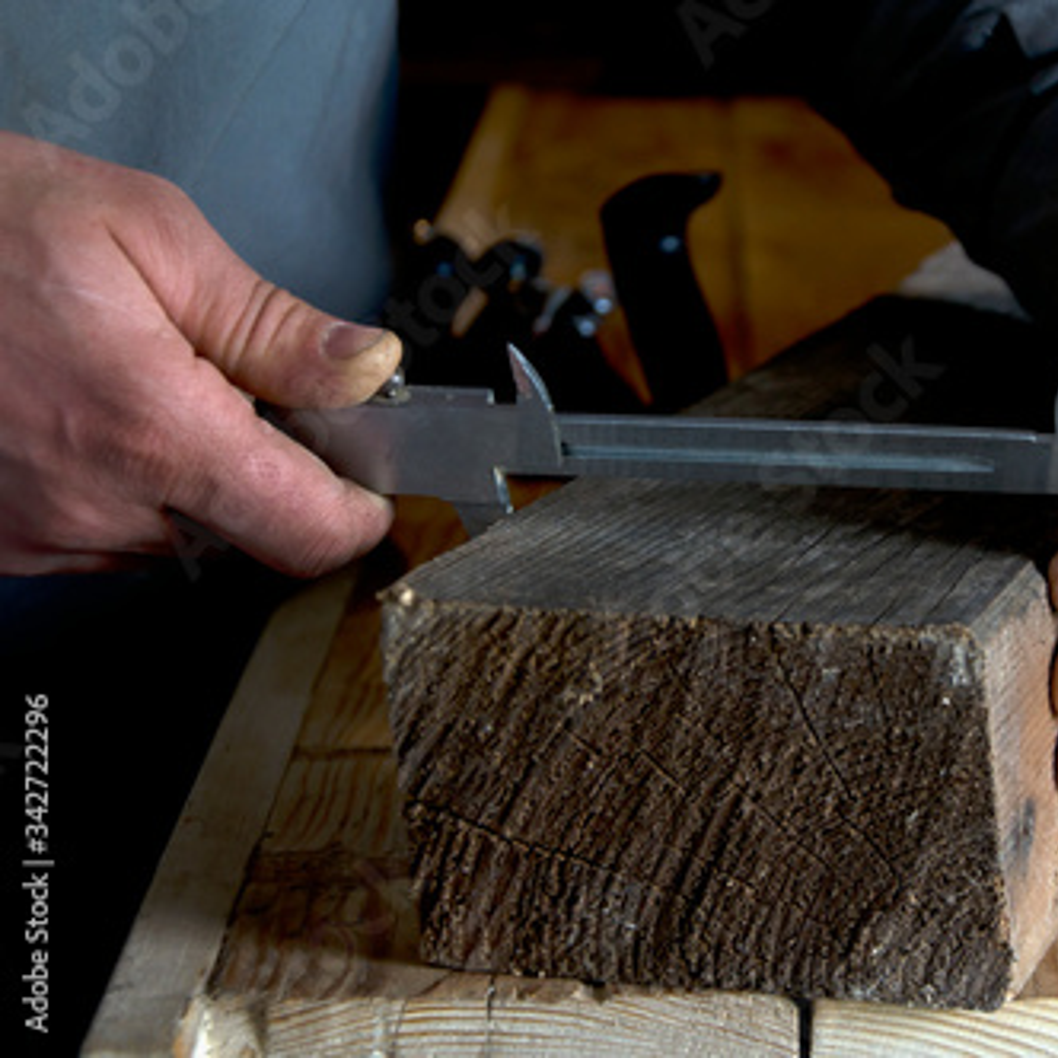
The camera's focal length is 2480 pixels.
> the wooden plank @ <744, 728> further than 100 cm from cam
No.
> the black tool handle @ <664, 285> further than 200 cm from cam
No.
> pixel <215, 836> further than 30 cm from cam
Yes.
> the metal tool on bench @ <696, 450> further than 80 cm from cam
No.
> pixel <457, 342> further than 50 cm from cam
Yes.
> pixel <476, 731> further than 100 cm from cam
No.
